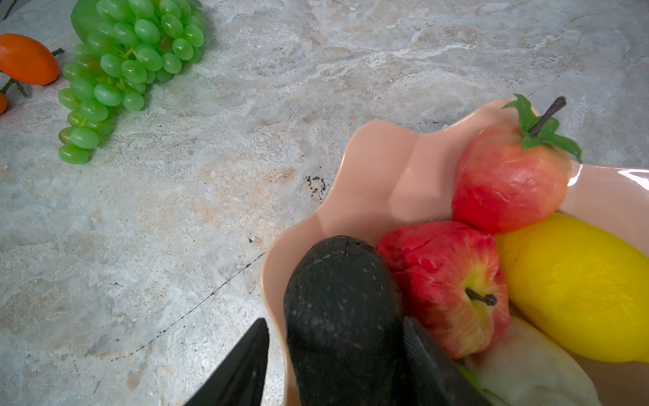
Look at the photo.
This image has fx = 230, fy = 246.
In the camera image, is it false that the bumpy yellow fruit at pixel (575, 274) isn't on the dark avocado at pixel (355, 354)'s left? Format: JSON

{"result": "no"}

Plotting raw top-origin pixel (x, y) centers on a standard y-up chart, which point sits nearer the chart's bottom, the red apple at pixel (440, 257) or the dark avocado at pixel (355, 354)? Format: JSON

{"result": "the red apple"}

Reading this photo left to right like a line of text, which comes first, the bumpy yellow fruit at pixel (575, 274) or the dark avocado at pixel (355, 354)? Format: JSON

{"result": "the dark avocado"}

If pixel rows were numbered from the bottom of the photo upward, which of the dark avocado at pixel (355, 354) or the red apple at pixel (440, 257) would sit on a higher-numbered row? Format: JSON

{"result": "the red apple"}

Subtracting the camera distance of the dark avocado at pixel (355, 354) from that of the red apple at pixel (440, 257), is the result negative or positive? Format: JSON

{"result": "positive"}

